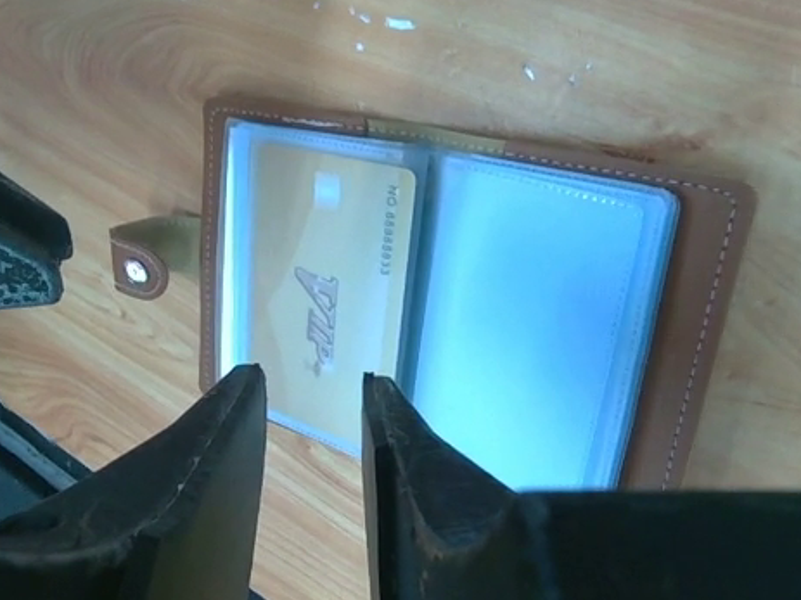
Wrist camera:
After the wrist spins the camera 360 degrees about its viewing axis, where does the card holder at column 523, row 291 appear, right or left?
Answer:
right
Which way should a virtual pan shift the view, right or left, so that the card holder at column 523, row 291 drifts toward the edge?
Answer:
left
